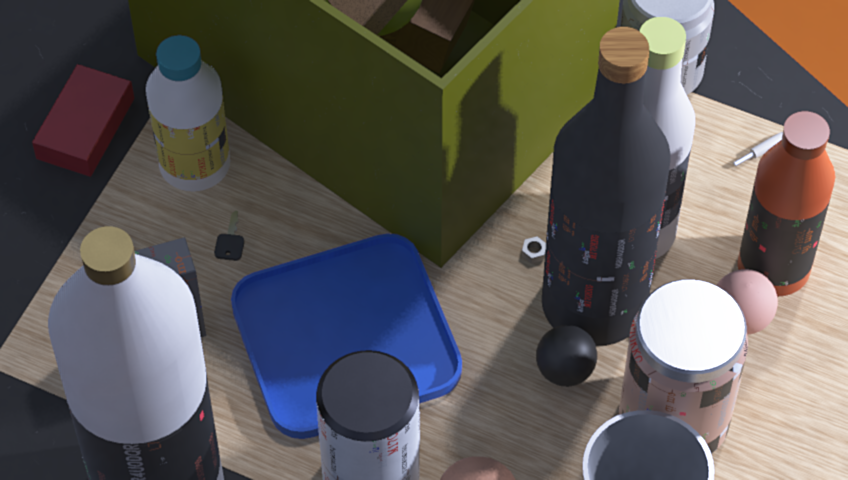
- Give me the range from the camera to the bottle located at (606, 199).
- 149 cm
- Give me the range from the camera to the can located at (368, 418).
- 148 cm
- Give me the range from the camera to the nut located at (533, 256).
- 168 cm
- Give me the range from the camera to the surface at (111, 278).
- 133 cm
